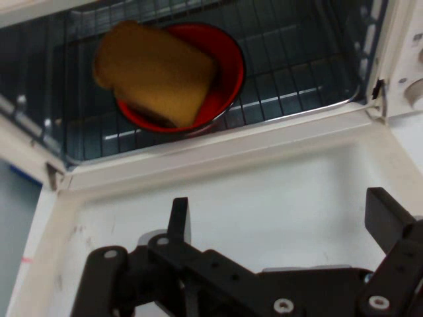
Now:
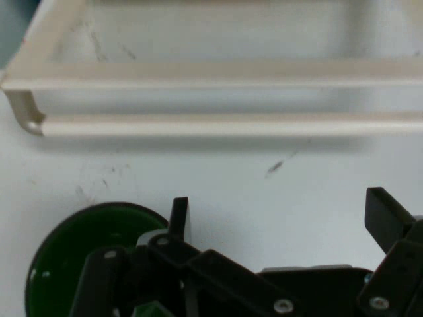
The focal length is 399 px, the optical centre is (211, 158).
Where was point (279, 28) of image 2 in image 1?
[265, 203]
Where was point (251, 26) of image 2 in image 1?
[238, 206]
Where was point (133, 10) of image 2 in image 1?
[121, 210]
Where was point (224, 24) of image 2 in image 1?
[211, 208]
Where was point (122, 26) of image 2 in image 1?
[113, 229]
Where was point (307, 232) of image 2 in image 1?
out of view
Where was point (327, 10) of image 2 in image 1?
[309, 178]
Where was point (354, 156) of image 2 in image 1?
out of view
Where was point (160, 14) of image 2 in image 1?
[148, 209]
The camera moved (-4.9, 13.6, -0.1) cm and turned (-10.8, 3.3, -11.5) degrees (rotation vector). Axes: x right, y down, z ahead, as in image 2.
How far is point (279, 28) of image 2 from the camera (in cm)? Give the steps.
Match in image 1: (265, 203)
Lens distortion: small
Without the rotation = (265, 203) rotated by (10.8, -3.3, 11.5) degrees = (239, 135)
Parallax in y = 135 − 28 = 107 px
Pixels from centre = 135 − 158 = -23 px
Depth = (focal length × move down − pixels from centre × move ahead) / parallax = (399 × 13.6 − (-23) × (-0.1)) / 107 = (5426.4 − 2.3) / 107 = 5424.1 / 107 = 50.7 cm
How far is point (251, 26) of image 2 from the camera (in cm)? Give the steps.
Match in image 1: (238, 206)
Lens distortion: small
Without the rotation = (238, 206) rotated by (10.8, -3.3, 11.5) degrees = (212, 133)
Parallax in y = 133 − 26 = 107 px
Pixels from centre = 133 − 158 = -25 px
Depth = (focal length × move down − pixels from centre × move ahead) / parallax = (399 × 13.6 − (-25) × (-0.1)) / 107 = (5426.4 − 2.5) / 107 = 5423.9 / 107 = 50.7 cm
